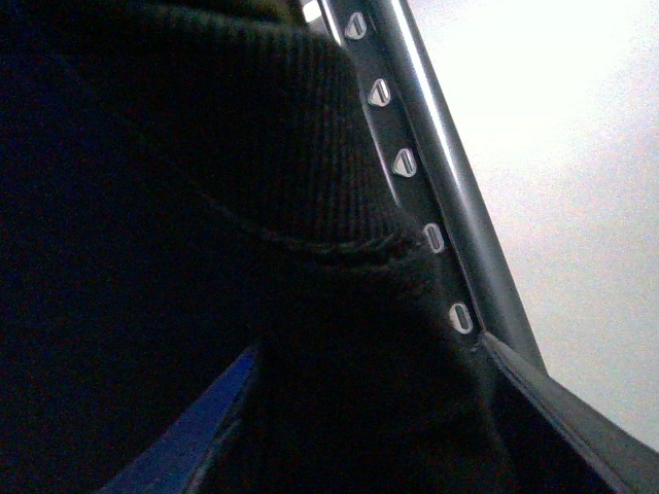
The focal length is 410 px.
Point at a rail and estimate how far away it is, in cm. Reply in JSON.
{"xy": [438, 185], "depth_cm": 24.2}
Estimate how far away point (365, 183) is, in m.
0.067
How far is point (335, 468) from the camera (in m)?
0.081
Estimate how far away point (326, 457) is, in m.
0.081
